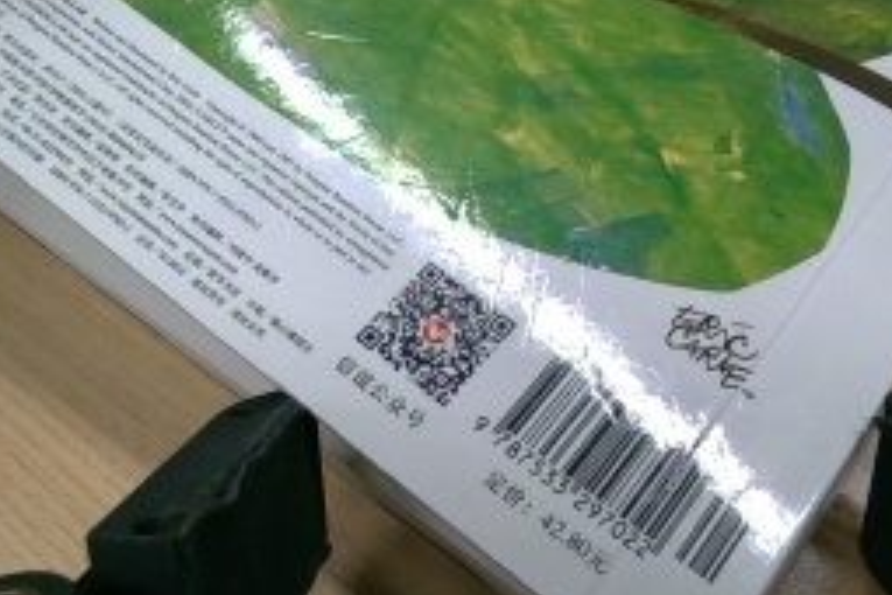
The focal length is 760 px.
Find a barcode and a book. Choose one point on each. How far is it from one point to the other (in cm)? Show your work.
Barcode: at (564, 418), depth ≈ 9.6 cm
Book: at (575, 225), depth ≈ 10.5 cm
Gap in the image plane ≈ 2.6 cm
Depth gap = 10.5 - 9.6 = 0.9 cm
Straight-line distance = sqrt(gap in the image plane^2 + depth gap^2) = sqrt(2.6^2 + 0.9^2) = 2.8 cm
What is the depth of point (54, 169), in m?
0.110
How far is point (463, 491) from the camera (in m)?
0.094
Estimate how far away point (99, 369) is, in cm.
13.2
